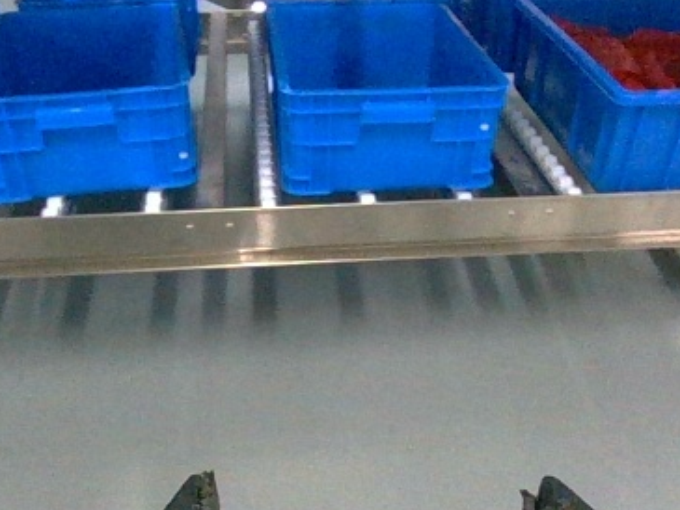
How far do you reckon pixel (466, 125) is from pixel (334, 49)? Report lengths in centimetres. 43.3 cm
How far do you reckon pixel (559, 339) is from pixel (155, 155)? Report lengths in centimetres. 80.1 cm
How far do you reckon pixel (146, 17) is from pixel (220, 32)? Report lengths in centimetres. 33.6 cm
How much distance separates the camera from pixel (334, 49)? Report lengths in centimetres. 142.4 cm
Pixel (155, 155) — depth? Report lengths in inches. 42.9 in
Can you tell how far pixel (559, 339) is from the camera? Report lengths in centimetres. 139.2 cm
